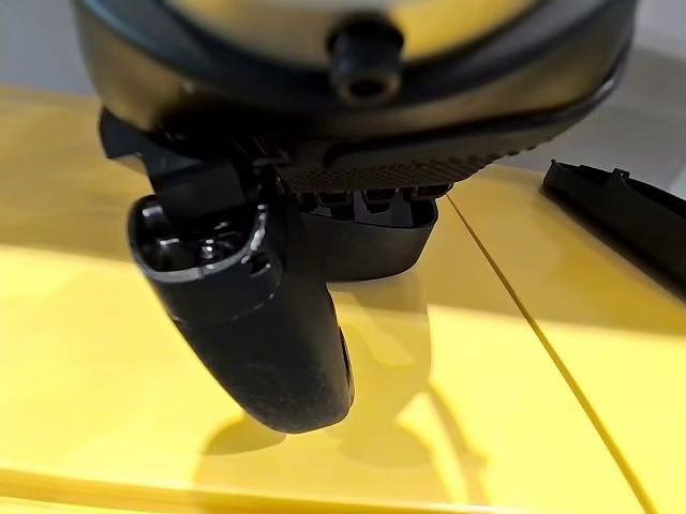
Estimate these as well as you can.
From the viewpoint of this photo, point (x=158, y=203) is 6.0 centimetres away.
From the viewpoint of this photo, point (x=210, y=210) is 6.1 centimetres away.
From the viewpoint of this photo, point (x=312, y=287) is 7.0 centimetres away.
From the viewpoint of this photo, point (x=118, y=114) is 5.5 centimetres away.
From the viewpoint of this photo, point (x=438, y=312) is 16.5 centimetres away.
From the viewpoint of this photo, point (x=79, y=27) is 4.8 centimetres away.
The distance from the camera to point (x=280, y=261) is 6.5 centimetres.
